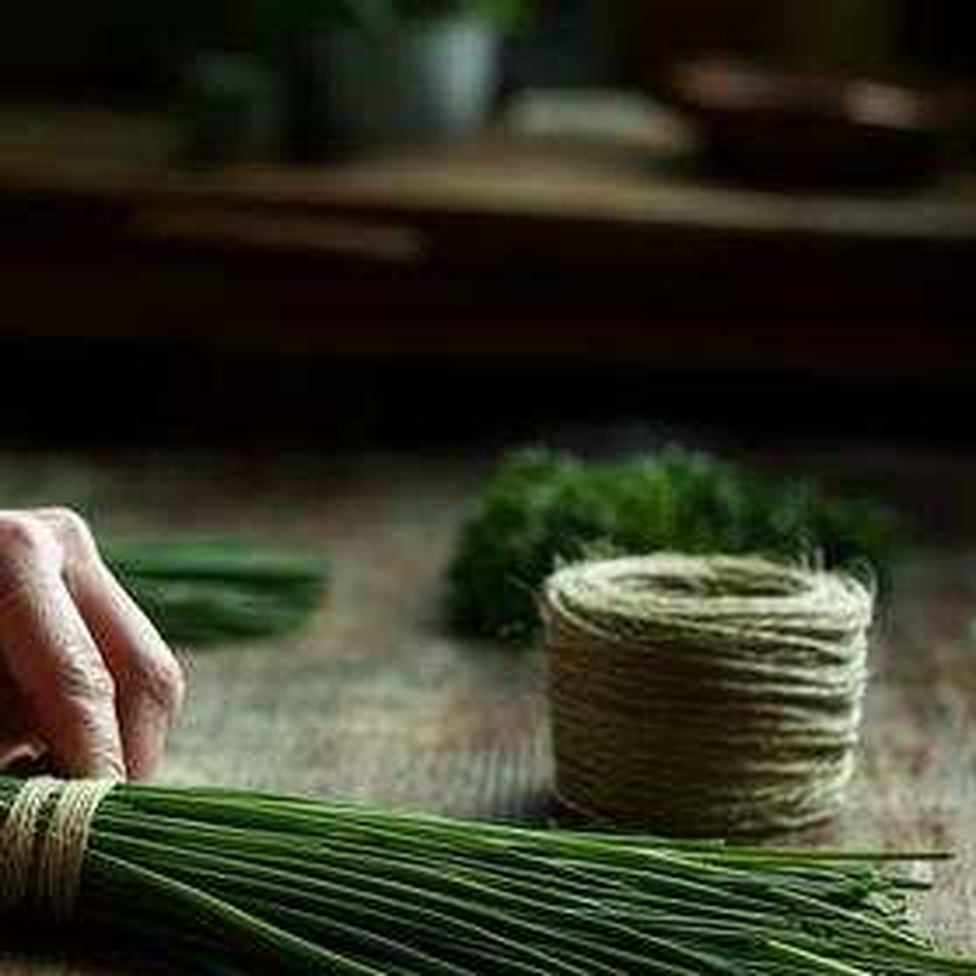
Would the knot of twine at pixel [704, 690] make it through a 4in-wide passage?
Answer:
Yes
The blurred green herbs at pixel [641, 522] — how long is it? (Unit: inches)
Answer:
4.7
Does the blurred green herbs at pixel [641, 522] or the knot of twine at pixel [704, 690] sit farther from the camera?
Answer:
blurred green herbs
